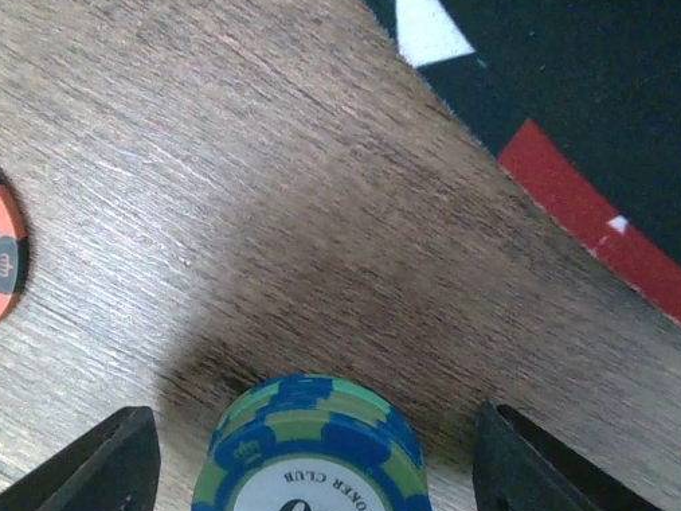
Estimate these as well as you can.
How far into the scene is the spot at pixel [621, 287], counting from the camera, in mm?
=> 91
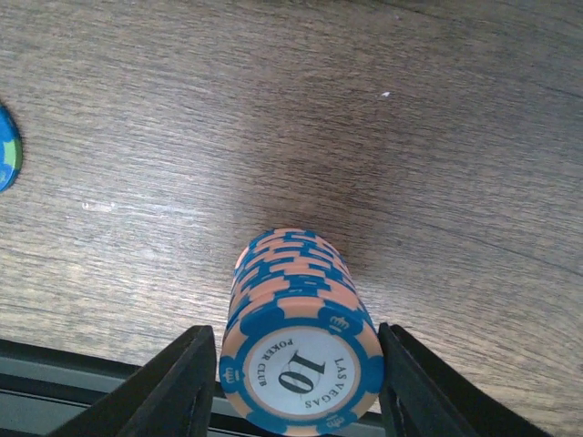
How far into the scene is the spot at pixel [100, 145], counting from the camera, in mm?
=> 116
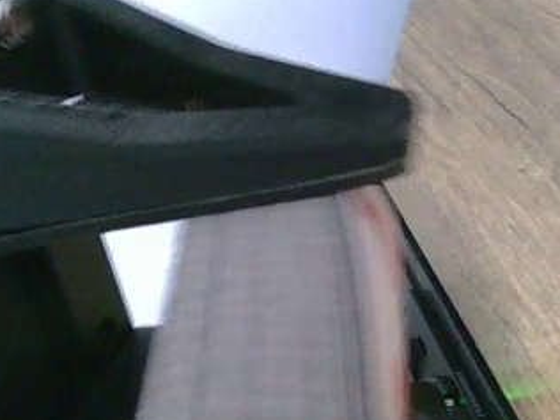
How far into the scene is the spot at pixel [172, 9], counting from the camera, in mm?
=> 545
